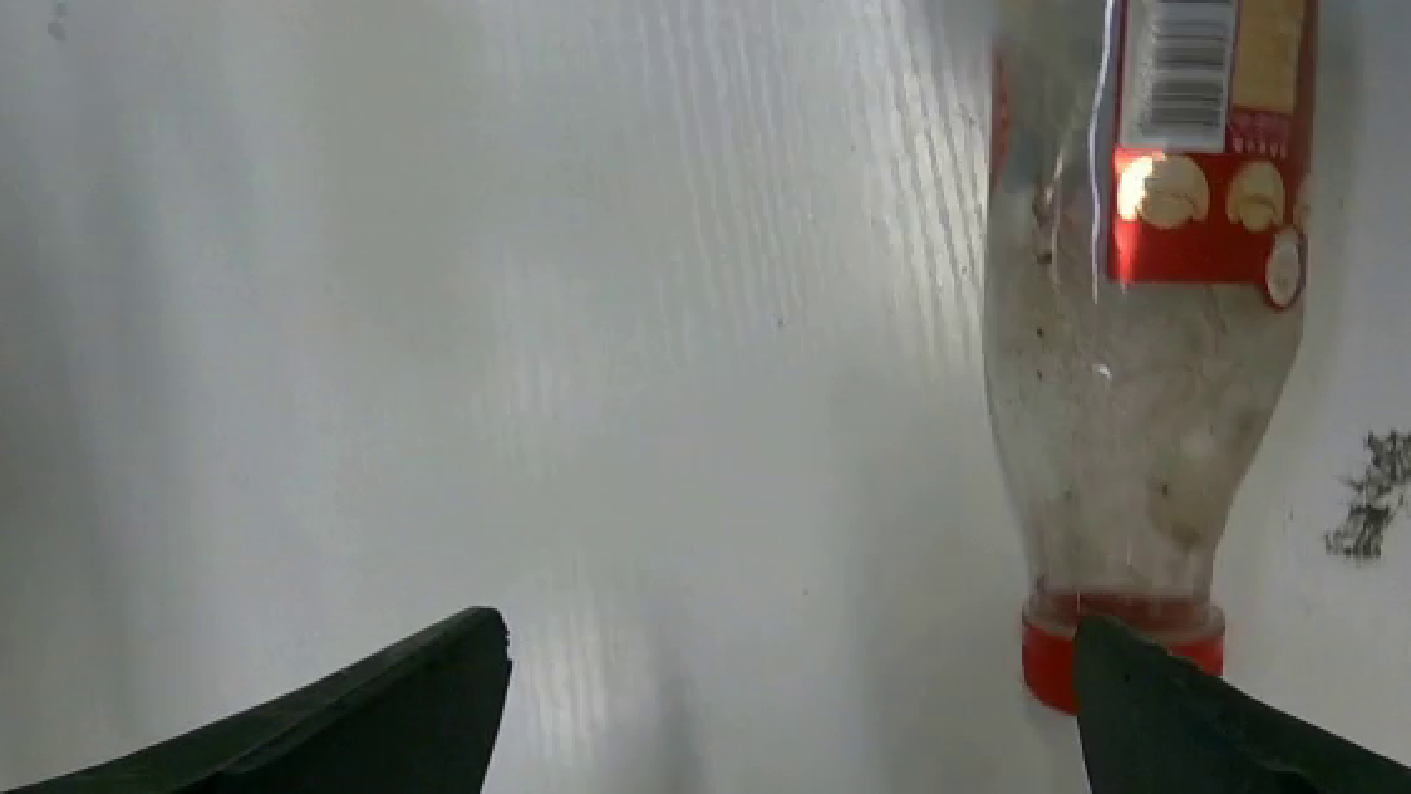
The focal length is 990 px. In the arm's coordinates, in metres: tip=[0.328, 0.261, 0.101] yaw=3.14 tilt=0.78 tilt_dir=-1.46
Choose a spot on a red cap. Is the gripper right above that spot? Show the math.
Red cap: pixel (1048, 647)
Spot straight below the gripper: (840, 553)
Error right in the image ~ 0.045 m
Error up in the image ~ -0.014 m
Image right, in the arm's axes = (cos(yaw), sin(yaw)) = (cos(3.14), sin(3.14)) = (-1.000, 0.002)
Image up, in the arm's axes = (-sin(yaw), cos(yaw)) = (-0.002, -1.000)
Move = error right * image right + error up * image up = 0.045 * (-1.000, 0.002) + (-0.014) * (-0.002, -1.000) = (-0.045, 0.014) m
Target = tip + move = (0.328, 0.261) + (-0.045, 0.014) = (0.283, 0.275) m
Length of the move = sqrt((-0.045)**2 + 0.014**2) = 0.047 m
Lined up (within 0.02 m)? 0.047 >= 0.02, so no
